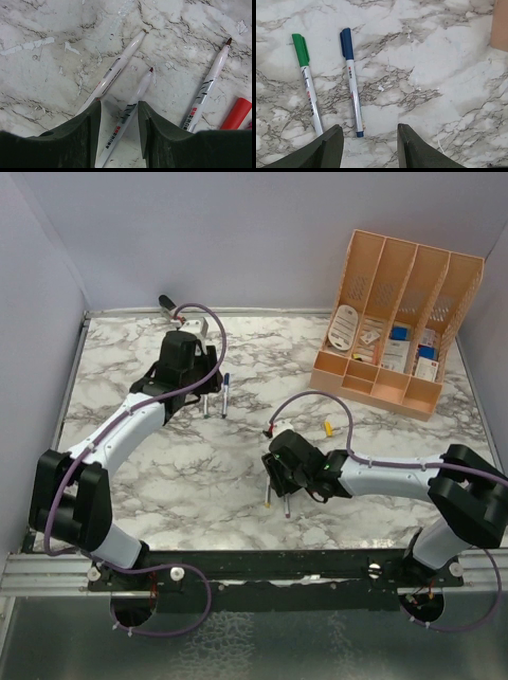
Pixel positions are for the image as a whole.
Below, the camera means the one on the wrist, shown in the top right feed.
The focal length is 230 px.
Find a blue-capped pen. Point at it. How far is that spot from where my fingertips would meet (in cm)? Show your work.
Where the fingertips would meet: pixel (369, 128), depth ≈ 14.9 cm
Blue-capped pen: pixel (351, 80), depth ≈ 29.2 cm
Ahead = object depth - fingertip depth = 29.2 - 14.9 = 14.3 cm
Right of the fingertips ≈ -3.0 cm
Down from the fingertips ≈ -4.4 cm
Total distance = √(ahead² + right² + down²) = √(14.3² + (-3.0)² + (-4.4)²) = 15.3 cm
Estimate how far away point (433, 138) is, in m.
0.324
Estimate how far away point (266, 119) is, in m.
0.272
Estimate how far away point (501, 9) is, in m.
0.350
